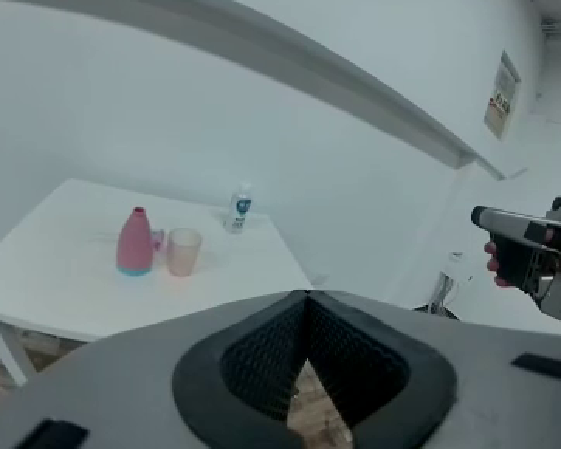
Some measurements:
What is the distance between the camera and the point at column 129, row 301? about 17.3 inches
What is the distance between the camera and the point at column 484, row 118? about 43.7 inches
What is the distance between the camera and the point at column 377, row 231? about 54.7 inches
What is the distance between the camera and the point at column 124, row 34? about 22.6 inches
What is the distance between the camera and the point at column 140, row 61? about 25.1 inches
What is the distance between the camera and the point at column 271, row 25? about 24.3 inches
